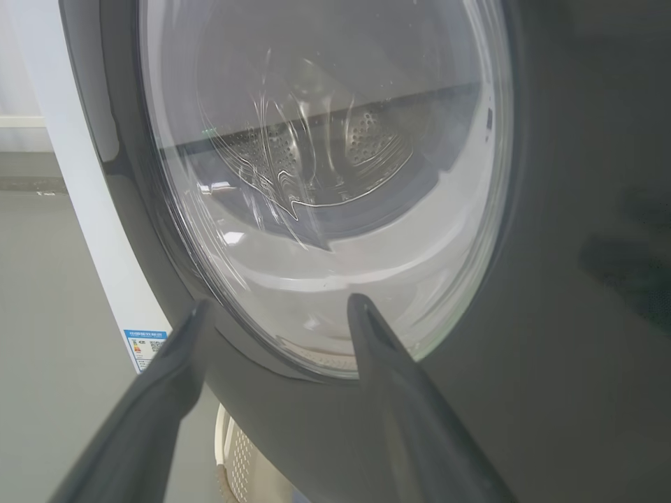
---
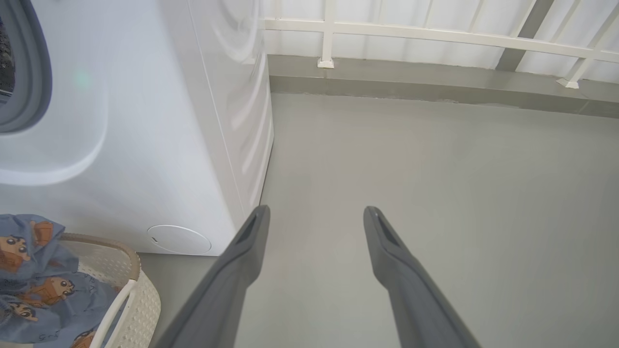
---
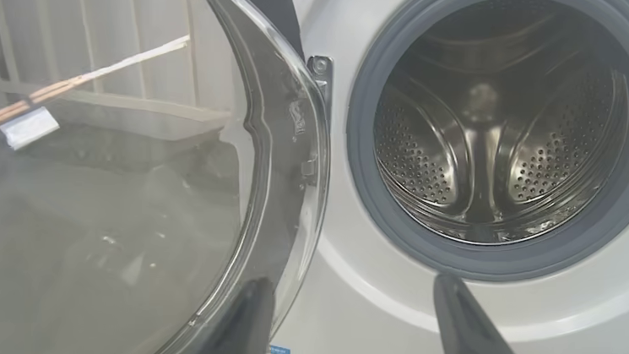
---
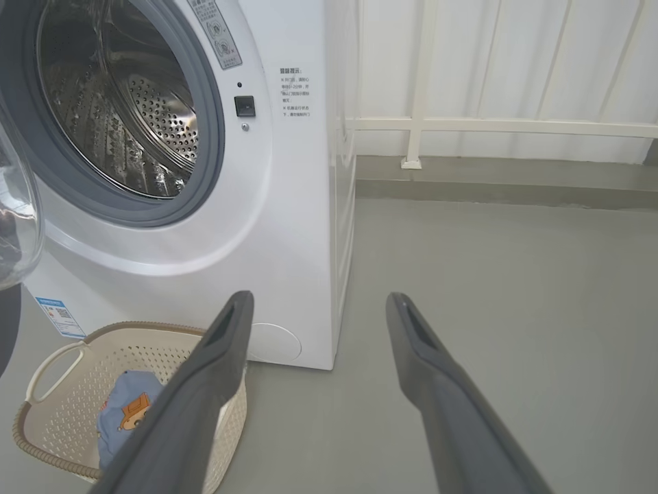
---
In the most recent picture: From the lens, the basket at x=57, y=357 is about 46.4 cm away.
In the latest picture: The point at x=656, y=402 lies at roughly 55.2 cm from the camera.
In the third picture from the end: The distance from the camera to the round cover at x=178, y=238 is 41.1 cm.
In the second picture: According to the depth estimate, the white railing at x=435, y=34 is 100.4 cm from the camera.
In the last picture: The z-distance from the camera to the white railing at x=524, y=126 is 119.1 cm.
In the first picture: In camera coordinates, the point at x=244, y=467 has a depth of 43.1 cm.
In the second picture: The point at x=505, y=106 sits 102.2 cm from the camera.
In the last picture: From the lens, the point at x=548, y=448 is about 49.3 cm away.
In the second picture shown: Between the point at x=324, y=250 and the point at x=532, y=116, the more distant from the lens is the point at x=532, y=116.
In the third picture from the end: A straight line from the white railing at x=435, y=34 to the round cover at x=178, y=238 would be 117.3 cm long.
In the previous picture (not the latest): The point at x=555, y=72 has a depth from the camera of 68.1 cm.
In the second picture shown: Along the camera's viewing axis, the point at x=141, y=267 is 45.1 cm out.
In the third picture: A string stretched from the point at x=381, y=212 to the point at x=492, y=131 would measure 37.5 cm.
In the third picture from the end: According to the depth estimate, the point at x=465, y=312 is 41.1 cm from the camera.
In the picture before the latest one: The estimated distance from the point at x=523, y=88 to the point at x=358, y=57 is 40.9 cm.
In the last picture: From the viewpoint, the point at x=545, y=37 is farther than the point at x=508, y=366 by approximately 49.1 cm.
